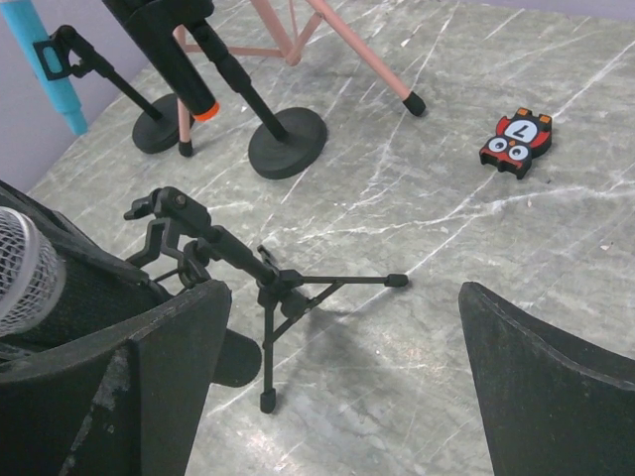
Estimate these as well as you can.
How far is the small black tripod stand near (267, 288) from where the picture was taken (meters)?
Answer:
0.37 meters
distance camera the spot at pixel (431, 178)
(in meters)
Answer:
0.46 meters
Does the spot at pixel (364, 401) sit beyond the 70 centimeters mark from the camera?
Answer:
nope
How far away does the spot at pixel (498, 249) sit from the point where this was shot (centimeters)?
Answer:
39 centimeters
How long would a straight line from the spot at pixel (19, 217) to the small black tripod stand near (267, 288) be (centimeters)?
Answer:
22 centimeters
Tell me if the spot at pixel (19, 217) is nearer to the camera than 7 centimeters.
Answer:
nope
